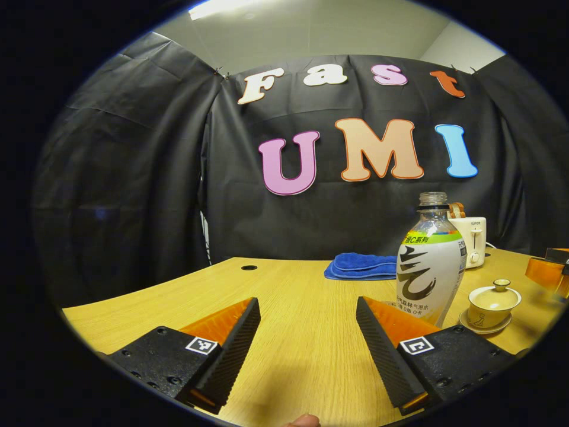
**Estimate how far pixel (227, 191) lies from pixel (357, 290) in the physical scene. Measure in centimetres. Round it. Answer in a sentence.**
The vector from pixel (357, 290) to pixel (227, 191) has a length of 66 cm.

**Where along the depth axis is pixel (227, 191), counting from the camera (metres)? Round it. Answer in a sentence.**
Pixel (227, 191) has a depth from the camera of 0.79 m.

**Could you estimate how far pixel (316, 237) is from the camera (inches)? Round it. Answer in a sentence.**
Seen from the camera, pixel (316, 237) lies at a depth of 29 in.

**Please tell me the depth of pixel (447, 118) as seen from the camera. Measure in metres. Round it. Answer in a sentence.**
Looking through the camera, pixel (447, 118) is about 0.52 m away.

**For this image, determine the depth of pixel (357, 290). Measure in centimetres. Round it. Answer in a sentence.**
The range from the camera to pixel (357, 290) is 34 cm.

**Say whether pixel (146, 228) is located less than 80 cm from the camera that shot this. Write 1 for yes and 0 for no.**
1

